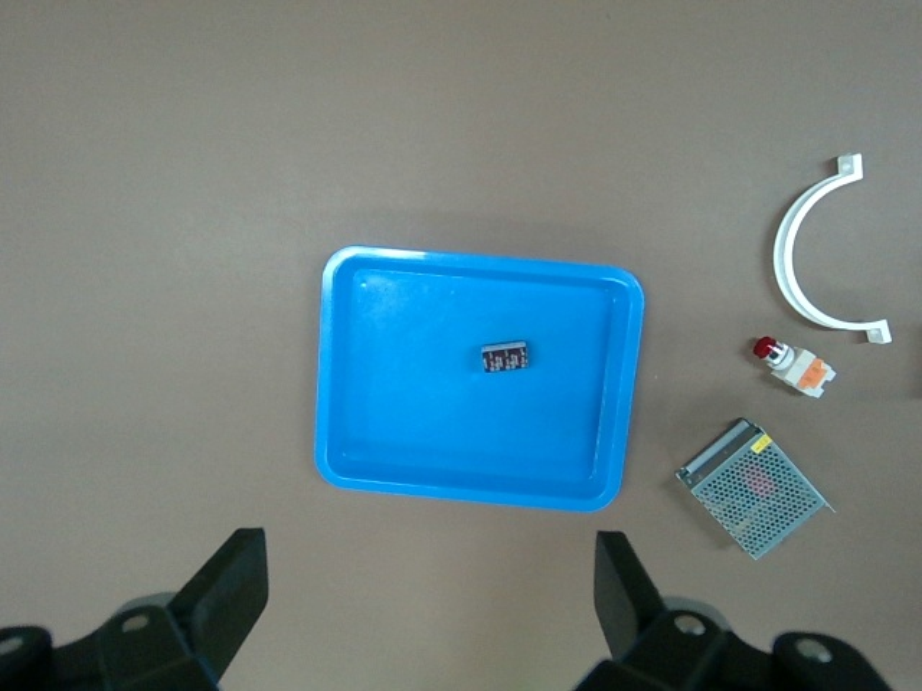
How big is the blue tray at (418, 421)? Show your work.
True size ≈ 33.2 cm
Edge pixels: (318, 364), (631, 392)
Size in pixels = sqrt((631 - 318)^2 + (392 - 364)^2) = 314 px
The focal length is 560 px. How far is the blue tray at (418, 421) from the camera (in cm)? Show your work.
Depth = focal length * true size / size in pixels = 560 * 33.2 / 314 = 59.2 cm
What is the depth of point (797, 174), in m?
0.58
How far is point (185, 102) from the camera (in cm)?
58.8
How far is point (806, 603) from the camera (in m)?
0.64
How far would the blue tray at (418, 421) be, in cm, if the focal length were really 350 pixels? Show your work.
Depth = focal length * true size / size in pixels = 350 * 33.2 / 314 = 37.0 cm
